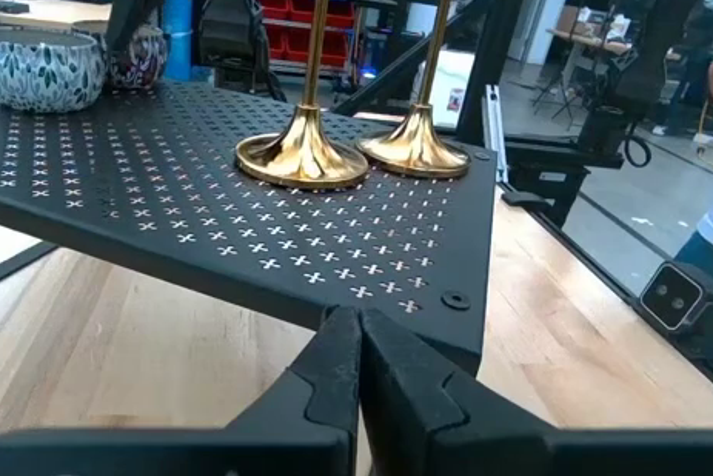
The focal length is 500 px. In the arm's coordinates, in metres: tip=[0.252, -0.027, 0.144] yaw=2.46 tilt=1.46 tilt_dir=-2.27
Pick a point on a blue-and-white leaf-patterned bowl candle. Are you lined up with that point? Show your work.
Blue-and-white leaf-patterned bowl candle: at (39, 67)
Where the gripper would land, going straight down: below the picture
Gap right in the picture ≈ -0.156 m
Gap up in the picture ≈ 0.179 m
Picture right, in the arm's axes = (cos(yaw), sin(yaw)) = (cos(2.46), sin(2.46)) = (-0.777, 0.630)
Picture up, in the arm's axes = (-sin(yaw), cos(yaw)) = (-0.630, -0.777)
Move = gap right · picture right + gap up · picture up = -0.156 · (-0.777, 0.630) + 0.179 · (-0.630, -0.777) = (0.008, -0.237) m
Target = tip + move = (0.252, -0.027) + (0.008, -0.237) = (0.260, -0.264) m
Distance to move = √(0.008² + (-0.237)²) = 0.237 m
Lined up (within 0.02 m)? 0.237 ≥ 0.02, so no
